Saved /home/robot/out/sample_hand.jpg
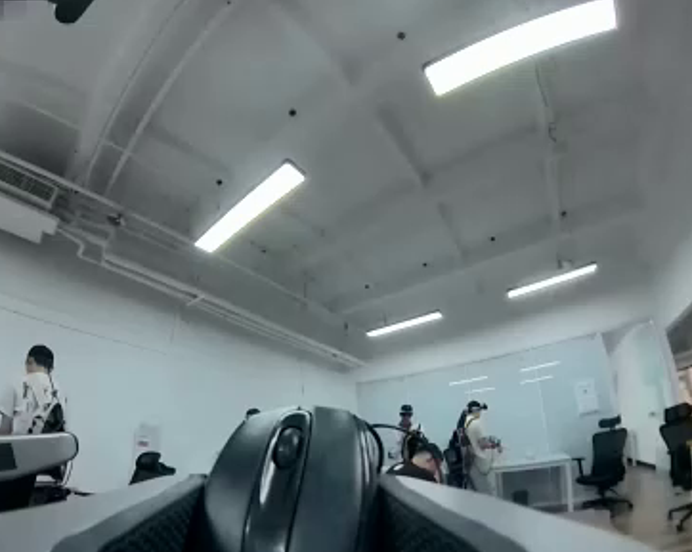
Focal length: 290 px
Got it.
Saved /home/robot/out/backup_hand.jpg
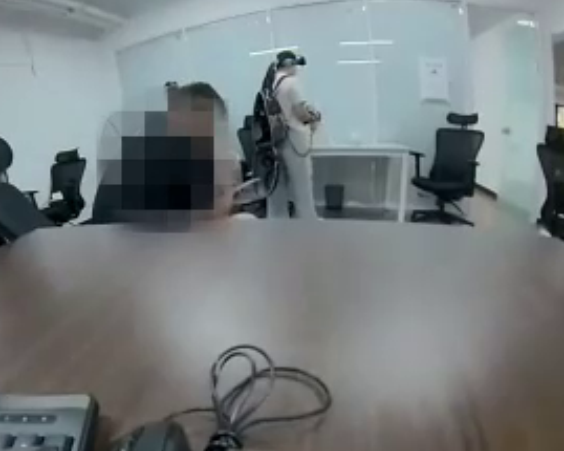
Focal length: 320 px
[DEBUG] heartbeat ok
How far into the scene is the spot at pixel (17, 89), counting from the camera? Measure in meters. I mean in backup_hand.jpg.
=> 2.60 m
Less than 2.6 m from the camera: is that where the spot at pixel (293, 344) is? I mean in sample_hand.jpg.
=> no
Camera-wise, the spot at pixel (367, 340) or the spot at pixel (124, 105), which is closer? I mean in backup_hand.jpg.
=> the spot at pixel (367, 340)
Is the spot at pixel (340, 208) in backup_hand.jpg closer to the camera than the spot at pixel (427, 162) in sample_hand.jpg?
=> no
